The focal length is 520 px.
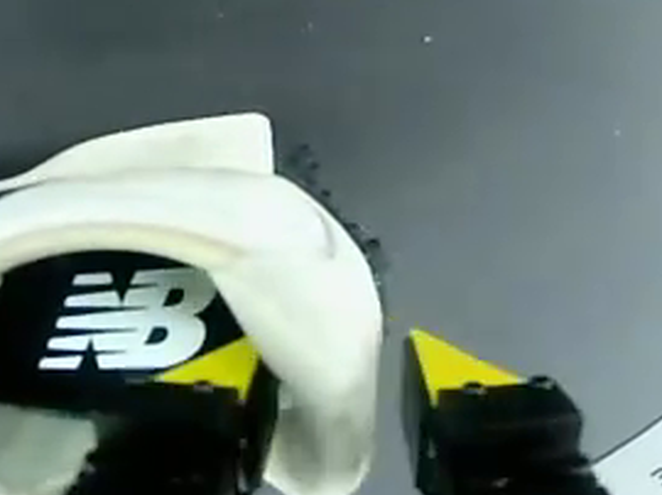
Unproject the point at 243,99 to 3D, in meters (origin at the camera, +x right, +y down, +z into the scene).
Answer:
(-0.031, -0.052, 0.175)

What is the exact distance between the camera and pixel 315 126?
7.27 inches

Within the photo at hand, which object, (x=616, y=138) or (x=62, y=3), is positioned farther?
(x=616, y=138)

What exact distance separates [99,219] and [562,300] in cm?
22.0

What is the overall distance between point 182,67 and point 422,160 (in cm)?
9.8

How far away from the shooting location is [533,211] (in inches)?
8.65

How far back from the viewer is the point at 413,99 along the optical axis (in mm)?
190

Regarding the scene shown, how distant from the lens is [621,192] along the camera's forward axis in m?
0.231

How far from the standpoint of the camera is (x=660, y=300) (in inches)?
10.44

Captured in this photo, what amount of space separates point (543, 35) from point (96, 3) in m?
0.180

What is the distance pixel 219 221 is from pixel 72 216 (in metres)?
0.031

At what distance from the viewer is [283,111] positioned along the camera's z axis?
0.591ft

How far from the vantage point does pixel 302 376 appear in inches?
3.93

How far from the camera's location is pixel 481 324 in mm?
232

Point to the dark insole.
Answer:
[104,322]

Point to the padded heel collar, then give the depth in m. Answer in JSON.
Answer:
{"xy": [317, 312], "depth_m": 0.100}

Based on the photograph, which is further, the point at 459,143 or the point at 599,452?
the point at 599,452

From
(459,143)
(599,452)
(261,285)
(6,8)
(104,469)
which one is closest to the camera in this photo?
(104,469)

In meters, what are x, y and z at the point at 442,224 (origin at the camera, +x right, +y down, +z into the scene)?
(0.046, -0.009, 0.210)
